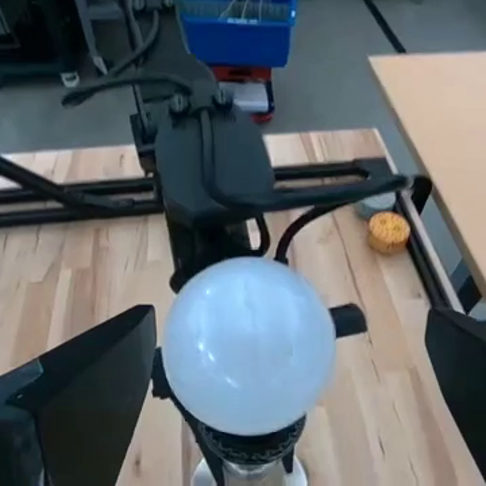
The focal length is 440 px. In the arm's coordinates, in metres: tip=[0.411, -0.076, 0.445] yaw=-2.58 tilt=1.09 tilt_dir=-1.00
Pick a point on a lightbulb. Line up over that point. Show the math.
Lightbulb: at (250, 346)
Going straight down, the gripper lands: below the image
Offset right in the image ≈ -0.012 m
Offset up in the image ≈ 0.022 m
Image right, in the arm's axes = (cos(yaw), sin(yaw)) = (cos(-2.58), sin(-2.58)) = (-0.846, -0.533)
Image up, in the arm's axes = (-sin(yaw), cos(yaw)) = (0.533, -0.846)
Move = offset right × image right + offset up × image up = -0.012 × (-0.846, -0.533) + 0.022 × (0.533, -0.846) = (0.022, -0.012) m
New position = tip + move = (0.411, -0.076) + (0.022, -0.012) = (0.433, -0.088) m
Distance to move = √(0.022² + (-0.012)²) = 0.025 m
Lined up to begin with (within 0.02 m)? 0.025 ≥ 0.02, so no
